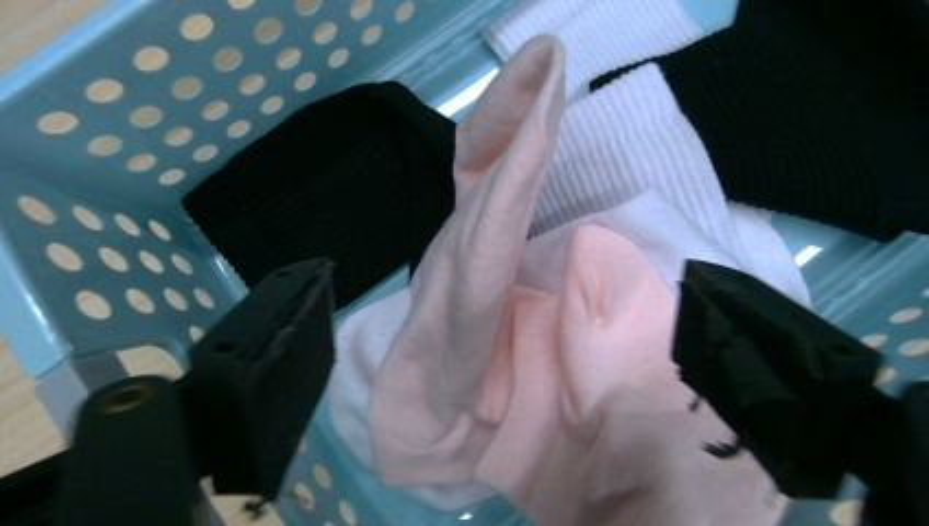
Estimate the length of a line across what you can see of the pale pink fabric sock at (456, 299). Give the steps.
Physical size ≈ 14.2 cm
Opposite edges: (417, 483), (509, 61)
Apparent size = √((509 - 417)² + (483 - 61)²) = 432 px
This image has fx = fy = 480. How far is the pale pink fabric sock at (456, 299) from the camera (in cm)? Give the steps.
Depth = focal length × physical size / apparent size = 480 × 14.2 / 432 = 15.8 cm
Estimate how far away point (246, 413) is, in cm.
6.3
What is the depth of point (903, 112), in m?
0.178
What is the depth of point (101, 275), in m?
0.132
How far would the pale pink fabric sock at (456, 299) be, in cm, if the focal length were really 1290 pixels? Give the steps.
Depth = focal length × physical size / apparent size = 1290 × 14.2 / 432 = 42.4 cm
